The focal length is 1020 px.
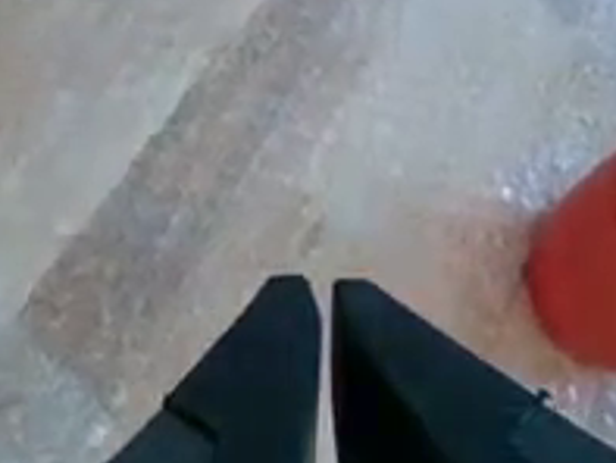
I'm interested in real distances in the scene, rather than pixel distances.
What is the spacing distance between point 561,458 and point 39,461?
0.661ft

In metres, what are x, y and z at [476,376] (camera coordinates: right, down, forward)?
(0.013, 0.011, 0.083)

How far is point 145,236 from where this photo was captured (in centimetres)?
28.5

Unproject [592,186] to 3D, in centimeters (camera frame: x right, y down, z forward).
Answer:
(9.5, -1.6, 34.7)

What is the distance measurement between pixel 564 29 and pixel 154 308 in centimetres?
23.8

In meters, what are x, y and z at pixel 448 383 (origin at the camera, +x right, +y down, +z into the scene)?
(0.011, 0.012, 0.081)

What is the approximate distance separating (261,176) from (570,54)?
17.7 centimetres

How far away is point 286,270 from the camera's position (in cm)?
30.8

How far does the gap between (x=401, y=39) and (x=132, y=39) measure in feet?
0.366

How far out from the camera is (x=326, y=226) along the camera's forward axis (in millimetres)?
323

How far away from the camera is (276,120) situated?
32.5 cm

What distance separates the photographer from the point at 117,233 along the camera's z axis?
28.0 centimetres

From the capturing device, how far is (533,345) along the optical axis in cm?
35.8

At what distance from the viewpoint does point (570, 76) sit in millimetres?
422

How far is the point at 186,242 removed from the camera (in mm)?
292

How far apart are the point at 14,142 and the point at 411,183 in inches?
5.54

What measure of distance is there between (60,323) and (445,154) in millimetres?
161

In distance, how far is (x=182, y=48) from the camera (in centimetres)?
31.2
